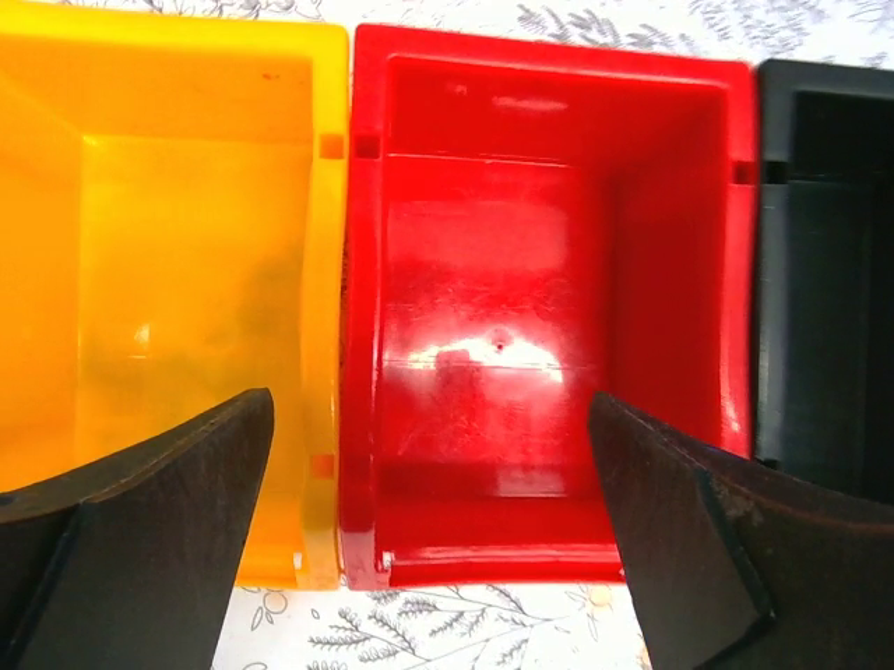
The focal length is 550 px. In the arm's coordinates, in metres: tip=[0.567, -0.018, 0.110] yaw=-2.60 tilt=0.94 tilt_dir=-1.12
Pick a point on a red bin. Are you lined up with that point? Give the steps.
Red bin: pixel (551, 201)
Where the gripper would land, going straight down: (408, 393)
Offset right in the picture ~ 0.060 m
Offset up in the picture ~ 0.083 m
Picture right, in the arm's axes = (cos(yaw), sin(yaw)) = (cos(-2.60), sin(-2.60)) = (-0.857, -0.516)
Picture up, in the arm's axes = (-sin(yaw), cos(yaw)) = (0.516, -0.857)
Move = offset right * picture right + offset up * picture up = 0.060 * (-0.857, -0.516) + 0.083 * (0.516, -0.857) = (-0.009, -0.102) m
New position = tip + move = (0.567, -0.018) + (-0.009, -0.102) = (0.558, -0.120) m
Distance to move = sqrt((-0.009)**2 + (-0.102)**2) = 0.102 m
Lined up (within 0.02 m)? 0.102 >= 0.02, so no
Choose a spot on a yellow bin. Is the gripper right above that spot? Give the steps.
Yellow bin: pixel (172, 147)
Where the gripper would land, going straight down: (408, 393)
Offset right in the picture ~ -0.096 m
Offset up in the picture ~ 0.100 m
Picture right, in the arm's axes = (cos(yaw), sin(yaw)) = (cos(-2.60), sin(-2.60)) = (-0.857, -0.516)
Picture up, in the arm's axes = (-sin(yaw), cos(yaw)) = (0.516, -0.857)
Move = offset right * picture right + offset up * picture up = -0.096 * (-0.857, -0.516) + 0.100 * (0.516, -0.857) = (0.134, -0.036) m
New position = tip + move = (0.567, -0.018) + (0.134, -0.036) = (0.701, -0.054) m
Distance to move = sqrt(0.134**2 + (-0.036)**2) = 0.139 m
Lined up (within 0.02 m)? 0.139 >= 0.02, so no
